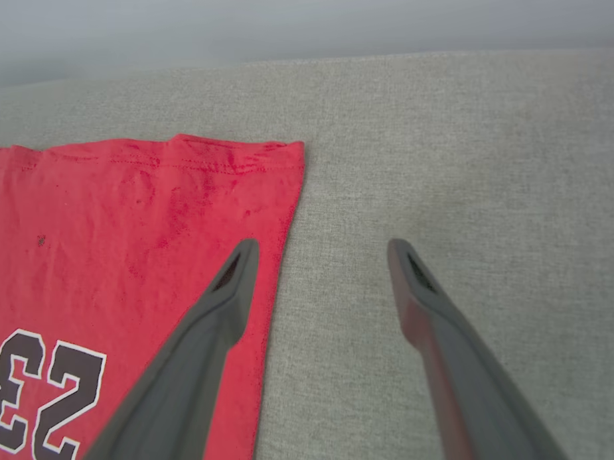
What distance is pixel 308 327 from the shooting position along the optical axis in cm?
18.2

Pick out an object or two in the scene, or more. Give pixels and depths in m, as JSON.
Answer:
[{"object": "hem", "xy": [127, 150], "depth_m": 0.238}]

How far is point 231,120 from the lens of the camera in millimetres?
233

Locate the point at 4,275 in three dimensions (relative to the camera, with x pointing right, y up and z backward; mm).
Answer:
(-225, -34, -239)

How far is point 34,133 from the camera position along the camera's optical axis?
27.6 cm

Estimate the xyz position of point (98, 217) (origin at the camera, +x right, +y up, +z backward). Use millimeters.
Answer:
(-147, 9, -230)

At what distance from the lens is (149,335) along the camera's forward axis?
202 millimetres

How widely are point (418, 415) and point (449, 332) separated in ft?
0.378

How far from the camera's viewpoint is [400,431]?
16.1 cm

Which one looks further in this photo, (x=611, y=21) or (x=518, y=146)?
(x=611, y=21)

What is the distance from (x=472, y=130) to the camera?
19.3 cm

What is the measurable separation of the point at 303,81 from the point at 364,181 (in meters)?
0.092

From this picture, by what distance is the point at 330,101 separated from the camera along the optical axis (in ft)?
0.723

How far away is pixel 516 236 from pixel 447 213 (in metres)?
0.038

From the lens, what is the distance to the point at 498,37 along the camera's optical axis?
32.0 cm

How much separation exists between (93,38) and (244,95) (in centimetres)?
32.5

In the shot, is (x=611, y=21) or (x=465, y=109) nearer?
(x=465, y=109)

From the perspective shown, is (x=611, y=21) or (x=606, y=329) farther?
(x=611, y=21)
